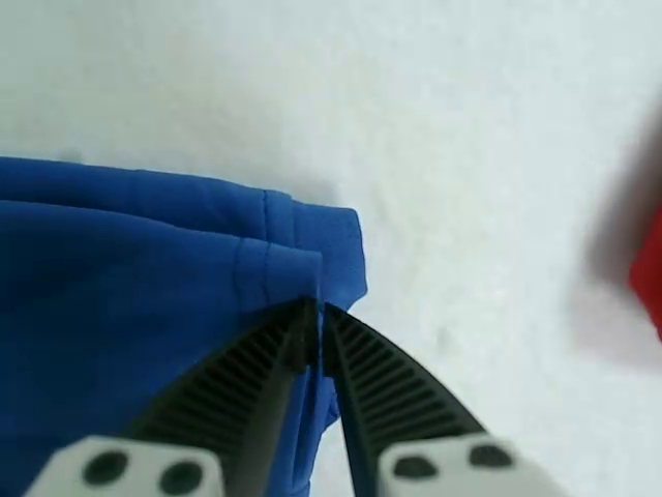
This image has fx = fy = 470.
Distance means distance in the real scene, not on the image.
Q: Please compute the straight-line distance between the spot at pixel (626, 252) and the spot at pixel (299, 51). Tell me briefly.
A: Estimated: 110mm.
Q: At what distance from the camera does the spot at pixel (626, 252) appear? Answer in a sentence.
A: The camera is 137mm from the spot at pixel (626, 252).
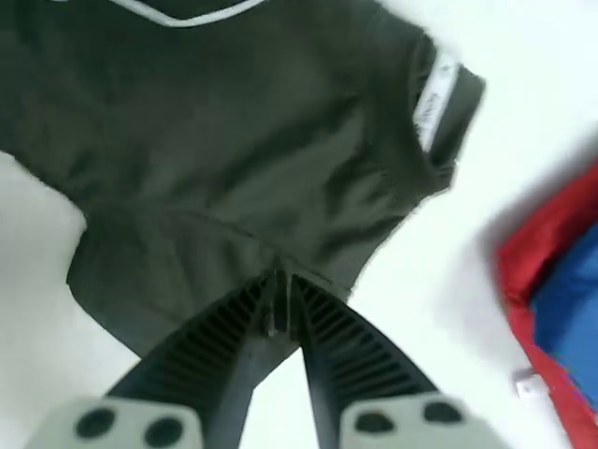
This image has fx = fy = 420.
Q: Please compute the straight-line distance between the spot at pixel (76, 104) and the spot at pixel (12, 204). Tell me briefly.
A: Estimated: 60mm.
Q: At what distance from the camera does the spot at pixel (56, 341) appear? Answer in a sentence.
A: The camera is 223mm from the spot at pixel (56, 341).
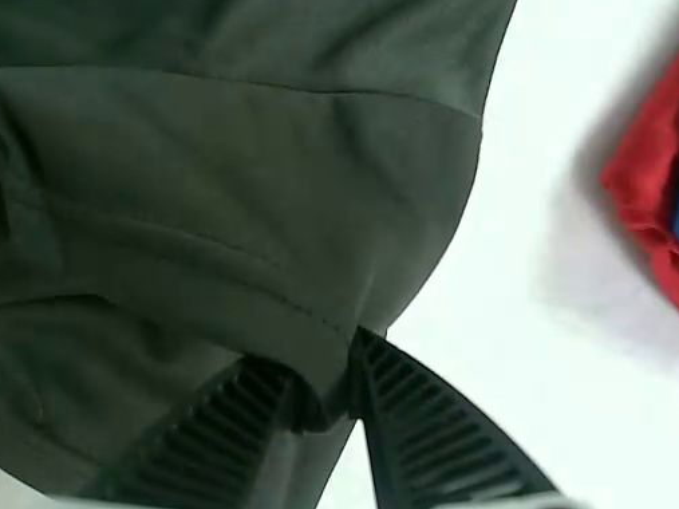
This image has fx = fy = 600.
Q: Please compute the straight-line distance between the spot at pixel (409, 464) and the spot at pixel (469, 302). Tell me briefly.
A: Estimated: 128mm.
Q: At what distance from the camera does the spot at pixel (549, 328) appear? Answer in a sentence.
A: The camera is 214mm from the spot at pixel (549, 328).
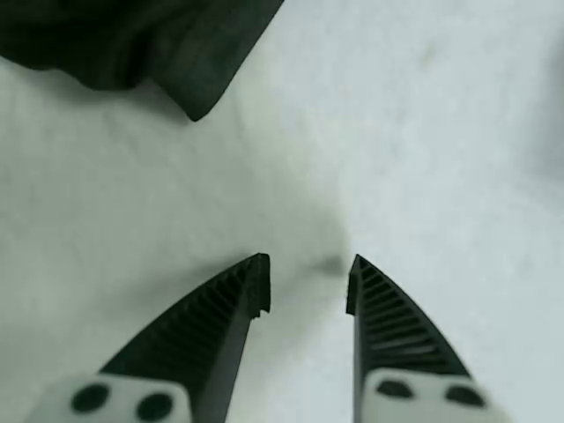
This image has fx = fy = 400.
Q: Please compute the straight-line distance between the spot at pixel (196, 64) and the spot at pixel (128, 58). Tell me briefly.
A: Estimated: 20mm.
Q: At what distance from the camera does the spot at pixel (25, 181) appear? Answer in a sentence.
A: The camera is 118mm from the spot at pixel (25, 181).
